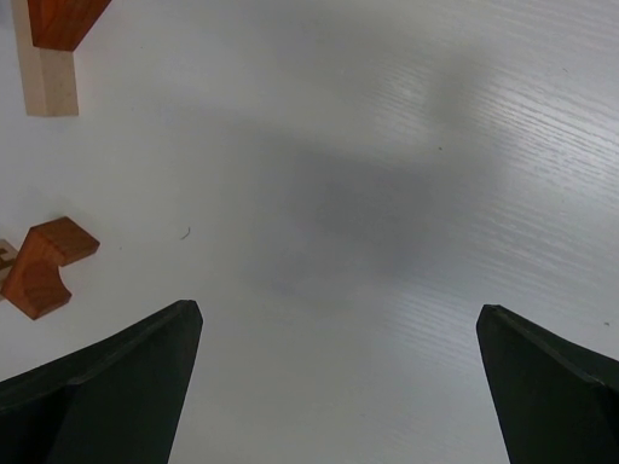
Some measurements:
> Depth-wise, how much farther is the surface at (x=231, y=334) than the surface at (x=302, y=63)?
about 6 centimetres
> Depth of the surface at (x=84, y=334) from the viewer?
about 35 centimetres
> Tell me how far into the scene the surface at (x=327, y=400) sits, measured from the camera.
about 31 centimetres
